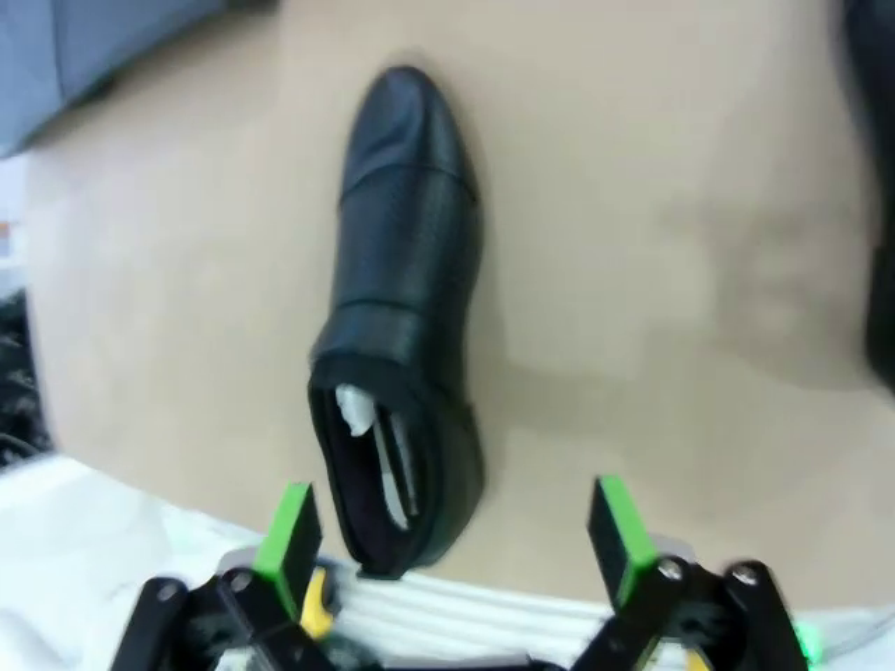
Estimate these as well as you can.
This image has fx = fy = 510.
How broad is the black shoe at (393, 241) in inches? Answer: 2.7
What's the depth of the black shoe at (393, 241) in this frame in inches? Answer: 9.6
